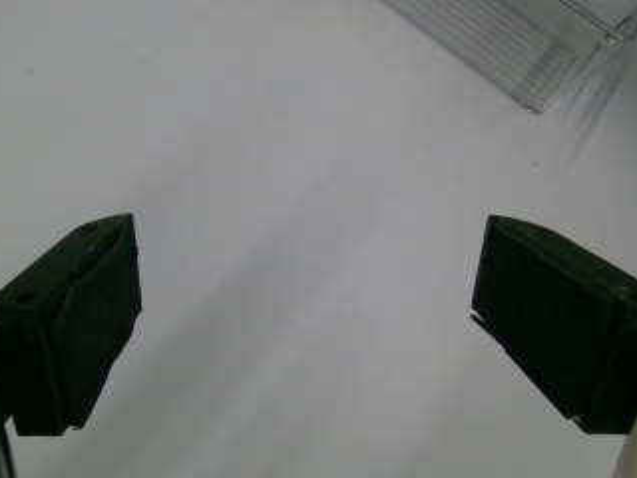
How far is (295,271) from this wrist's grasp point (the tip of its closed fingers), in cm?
12.3

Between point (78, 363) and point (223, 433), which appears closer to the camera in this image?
point (78, 363)

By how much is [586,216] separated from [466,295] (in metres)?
0.123

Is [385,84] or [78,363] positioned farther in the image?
[385,84]

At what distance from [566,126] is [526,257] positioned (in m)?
0.311

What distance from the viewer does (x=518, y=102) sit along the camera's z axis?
1.123 feet

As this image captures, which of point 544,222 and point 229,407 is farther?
point 544,222

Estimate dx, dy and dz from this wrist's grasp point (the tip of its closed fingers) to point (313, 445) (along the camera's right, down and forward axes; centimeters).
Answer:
(-0.3, 9.1, 9.0)

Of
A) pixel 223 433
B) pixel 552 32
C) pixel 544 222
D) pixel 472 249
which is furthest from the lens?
pixel 552 32

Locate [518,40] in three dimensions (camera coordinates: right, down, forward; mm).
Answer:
(164, -164, 369)

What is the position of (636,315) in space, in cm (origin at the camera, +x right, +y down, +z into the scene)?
(4.9, 1.2, 7.1)

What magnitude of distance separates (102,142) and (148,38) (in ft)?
0.278

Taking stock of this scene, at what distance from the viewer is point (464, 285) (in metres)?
0.263

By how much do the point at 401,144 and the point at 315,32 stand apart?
105 millimetres

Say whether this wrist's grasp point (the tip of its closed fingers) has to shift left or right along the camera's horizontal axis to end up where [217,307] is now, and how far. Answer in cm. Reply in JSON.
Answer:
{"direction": "left", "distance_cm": 5.1}

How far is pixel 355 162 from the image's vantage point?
276 mm

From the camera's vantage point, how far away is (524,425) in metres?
0.239

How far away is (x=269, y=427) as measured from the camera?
201 mm

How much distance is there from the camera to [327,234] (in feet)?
0.820

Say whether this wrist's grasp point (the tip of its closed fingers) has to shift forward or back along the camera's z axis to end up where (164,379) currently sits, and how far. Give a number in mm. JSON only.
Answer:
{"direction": "forward", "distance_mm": 82}

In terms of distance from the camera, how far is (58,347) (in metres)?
0.064

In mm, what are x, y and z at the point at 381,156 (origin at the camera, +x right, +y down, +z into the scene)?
(40, -54, 284)

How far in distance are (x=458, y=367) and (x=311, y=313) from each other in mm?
86

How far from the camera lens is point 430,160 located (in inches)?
11.61

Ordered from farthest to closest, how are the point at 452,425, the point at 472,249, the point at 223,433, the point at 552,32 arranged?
the point at 552,32 → the point at 472,249 → the point at 452,425 → the point at 223,433

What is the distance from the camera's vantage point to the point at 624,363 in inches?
2.90

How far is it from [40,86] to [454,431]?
29.6 cm
